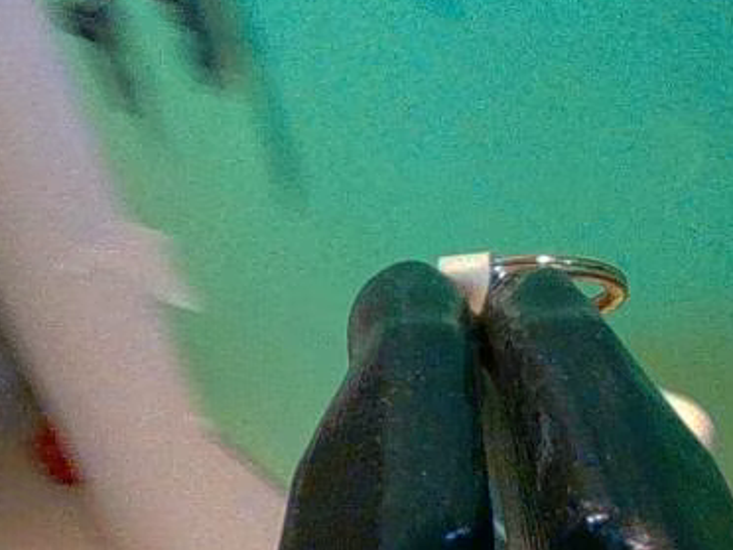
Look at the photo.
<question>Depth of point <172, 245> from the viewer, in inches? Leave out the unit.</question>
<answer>15.2</answer>
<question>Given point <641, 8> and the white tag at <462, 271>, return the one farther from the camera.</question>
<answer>point <641, 8></answer>
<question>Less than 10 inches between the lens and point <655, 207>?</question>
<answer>Yes.</answer>
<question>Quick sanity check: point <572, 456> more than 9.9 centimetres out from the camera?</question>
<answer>No.</answer>
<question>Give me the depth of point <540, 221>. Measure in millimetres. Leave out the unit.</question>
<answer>175</answer>
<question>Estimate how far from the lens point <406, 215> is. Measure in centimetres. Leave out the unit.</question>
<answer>21.4</answer>
